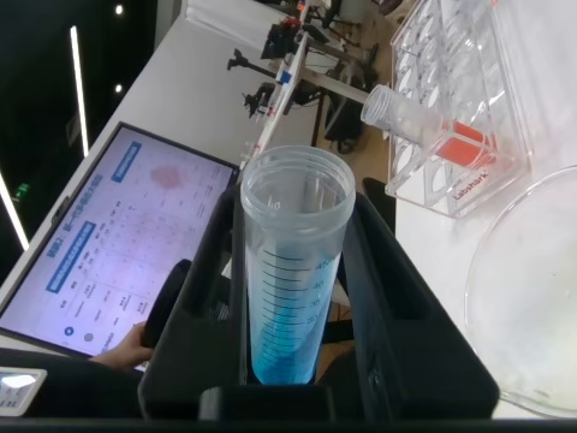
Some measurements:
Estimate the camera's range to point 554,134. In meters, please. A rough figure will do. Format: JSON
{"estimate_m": 0.3}
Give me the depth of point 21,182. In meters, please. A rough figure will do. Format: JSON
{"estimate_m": 3.9}
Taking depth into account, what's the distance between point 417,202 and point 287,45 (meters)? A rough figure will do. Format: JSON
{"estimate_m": 2.6}
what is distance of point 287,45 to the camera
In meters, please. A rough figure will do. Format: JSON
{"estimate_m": 2.8}
